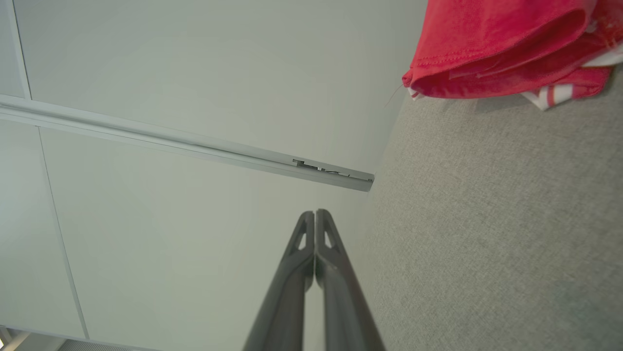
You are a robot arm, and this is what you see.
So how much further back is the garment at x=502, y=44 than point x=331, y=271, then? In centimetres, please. 6.2
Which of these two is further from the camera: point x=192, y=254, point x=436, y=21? point x=192, y=254
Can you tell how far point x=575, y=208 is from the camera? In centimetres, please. 11.3
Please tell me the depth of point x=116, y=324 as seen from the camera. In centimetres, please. 100.2
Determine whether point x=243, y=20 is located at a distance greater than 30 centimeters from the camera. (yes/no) yes
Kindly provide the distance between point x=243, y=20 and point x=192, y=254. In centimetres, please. 74.3
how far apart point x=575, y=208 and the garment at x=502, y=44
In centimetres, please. 10.1
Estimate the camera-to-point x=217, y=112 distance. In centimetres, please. 66.4
